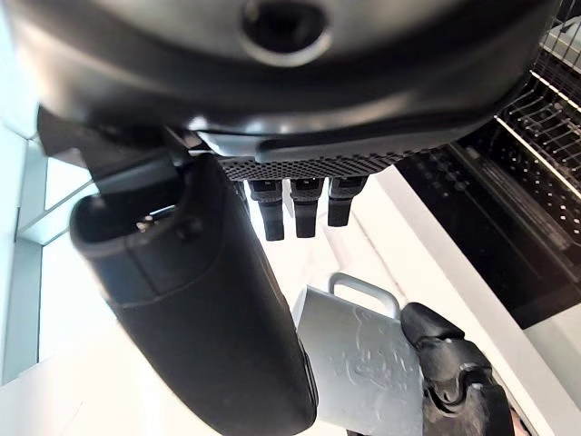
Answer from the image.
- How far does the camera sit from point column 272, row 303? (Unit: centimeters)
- 7.1 cm
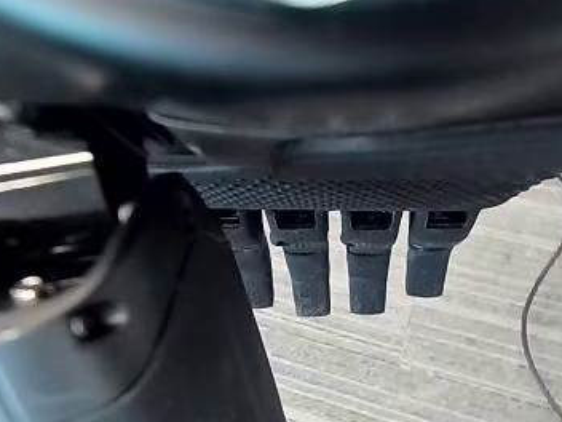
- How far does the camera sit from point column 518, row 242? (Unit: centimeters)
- 58.0 cm
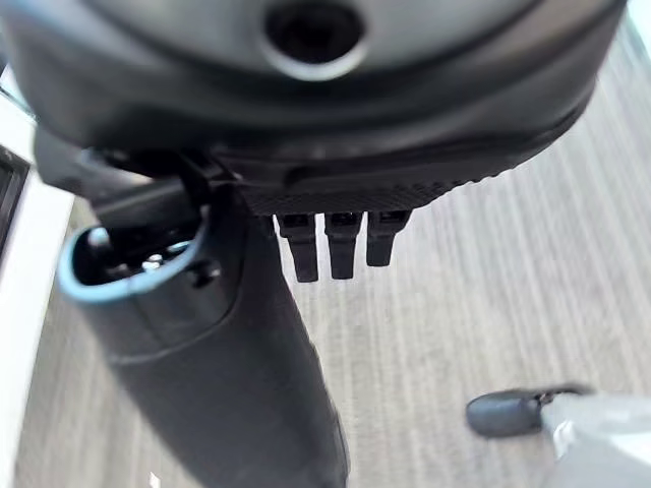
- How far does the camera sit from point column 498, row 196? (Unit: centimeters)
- 63.6 cm
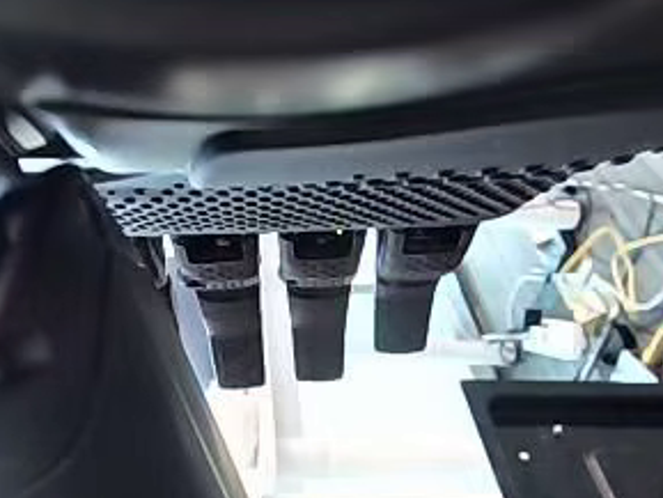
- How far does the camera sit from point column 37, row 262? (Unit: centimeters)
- 5.4 cm
